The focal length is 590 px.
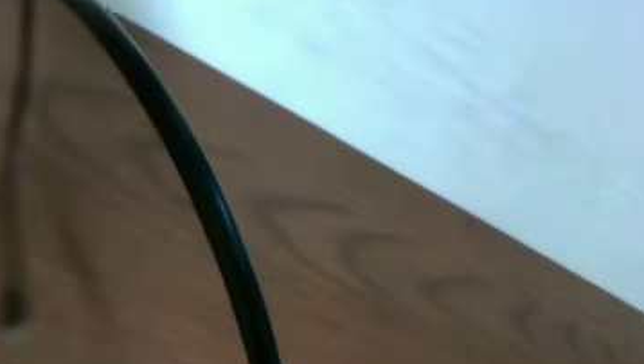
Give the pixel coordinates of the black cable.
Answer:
(191, 168)

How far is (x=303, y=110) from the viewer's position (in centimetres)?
54.5

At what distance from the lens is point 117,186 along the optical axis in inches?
16.77

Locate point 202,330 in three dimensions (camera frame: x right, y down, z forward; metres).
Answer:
(-0.091, 0.112, 0.429)

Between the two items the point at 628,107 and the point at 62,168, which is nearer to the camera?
the point at 62,168

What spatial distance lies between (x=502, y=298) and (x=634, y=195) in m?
0.17

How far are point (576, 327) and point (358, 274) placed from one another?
1.094 ft

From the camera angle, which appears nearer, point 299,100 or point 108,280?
point 108,280

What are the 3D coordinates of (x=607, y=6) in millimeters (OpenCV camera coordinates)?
(185, -114, 401)

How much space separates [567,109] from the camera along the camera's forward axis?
0.49 metres

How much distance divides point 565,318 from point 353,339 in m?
0.33

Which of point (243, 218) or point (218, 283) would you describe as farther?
point (243, 218)

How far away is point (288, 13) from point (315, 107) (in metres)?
0.11

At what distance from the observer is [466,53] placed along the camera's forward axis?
0.45 m

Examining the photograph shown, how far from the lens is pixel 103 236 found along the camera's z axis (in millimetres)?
407

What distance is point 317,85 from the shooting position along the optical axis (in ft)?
1.68

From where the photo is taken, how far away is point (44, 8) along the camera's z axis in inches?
17.22

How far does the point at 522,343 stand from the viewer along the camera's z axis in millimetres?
640
